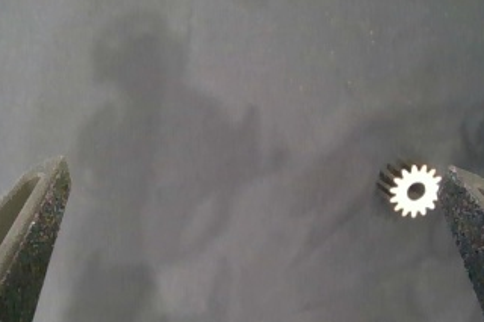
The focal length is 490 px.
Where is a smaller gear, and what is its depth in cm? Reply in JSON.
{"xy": [407, 179], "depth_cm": 37.2}
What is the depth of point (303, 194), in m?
0.392
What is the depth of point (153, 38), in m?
0.344
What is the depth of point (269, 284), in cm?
41.3
